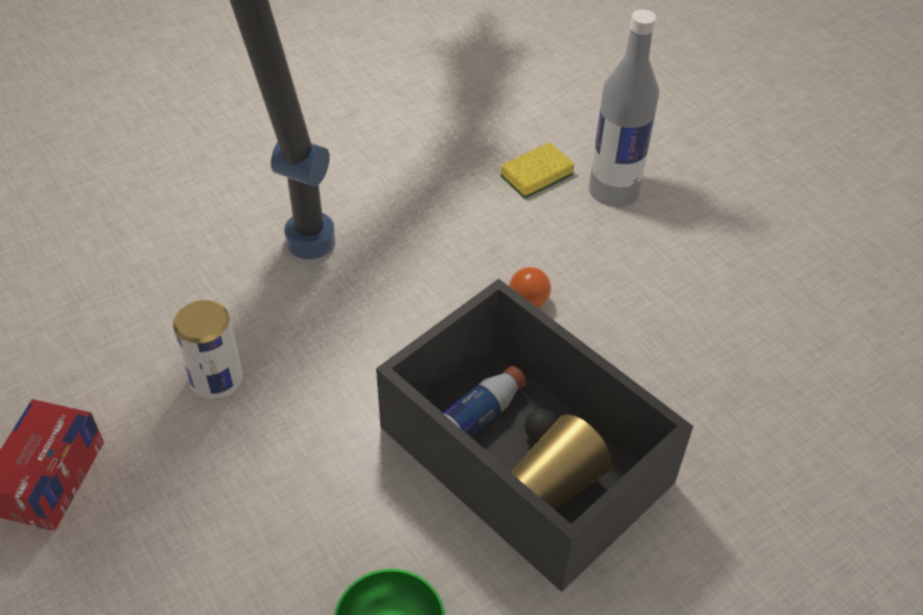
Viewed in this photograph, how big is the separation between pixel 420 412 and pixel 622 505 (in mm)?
243

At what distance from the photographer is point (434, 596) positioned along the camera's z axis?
1.143 meters

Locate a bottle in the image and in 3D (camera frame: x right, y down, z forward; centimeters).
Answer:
(486,401), at (2.9, 11.2, 128.9)

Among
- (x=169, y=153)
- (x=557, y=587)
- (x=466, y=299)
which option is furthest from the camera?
(x=169, y=153)

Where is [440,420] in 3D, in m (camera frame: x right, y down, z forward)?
(-0.023, 0.124, 1.179)

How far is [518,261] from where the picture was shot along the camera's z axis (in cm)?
149.8

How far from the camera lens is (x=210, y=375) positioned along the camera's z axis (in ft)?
4.246

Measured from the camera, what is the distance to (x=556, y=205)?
1.572 meters

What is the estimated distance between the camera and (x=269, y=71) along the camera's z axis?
122.0cm

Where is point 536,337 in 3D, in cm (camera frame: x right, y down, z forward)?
(9.1, 3.7, 130.1)

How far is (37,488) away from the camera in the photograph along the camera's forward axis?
3.865 ft

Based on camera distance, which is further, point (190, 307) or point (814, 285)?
point (814, 285)

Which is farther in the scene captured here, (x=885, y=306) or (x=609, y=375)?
(x=885, y=306)

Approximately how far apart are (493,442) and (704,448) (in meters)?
0.256

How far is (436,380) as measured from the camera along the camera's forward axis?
1.325m

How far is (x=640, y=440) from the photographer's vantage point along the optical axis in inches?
49.33

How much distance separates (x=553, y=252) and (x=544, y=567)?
494 mm

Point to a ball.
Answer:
(538, 424)

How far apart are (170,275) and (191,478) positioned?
0.330 metres
